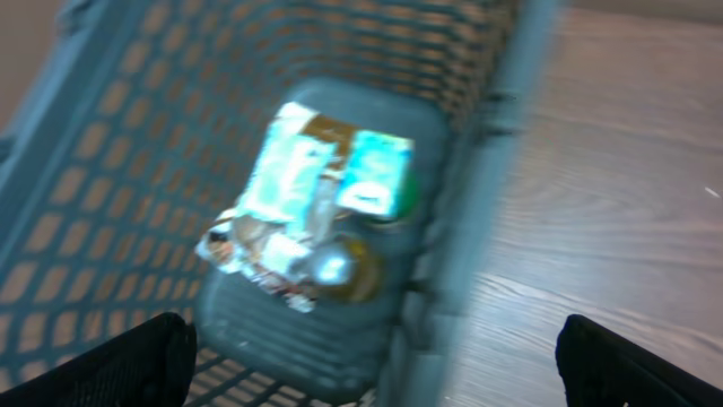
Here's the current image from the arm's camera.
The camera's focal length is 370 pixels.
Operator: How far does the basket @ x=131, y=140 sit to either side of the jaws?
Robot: left by 0.190 m
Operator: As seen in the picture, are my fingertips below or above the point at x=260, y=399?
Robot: above
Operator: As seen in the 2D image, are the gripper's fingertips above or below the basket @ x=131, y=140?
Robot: below
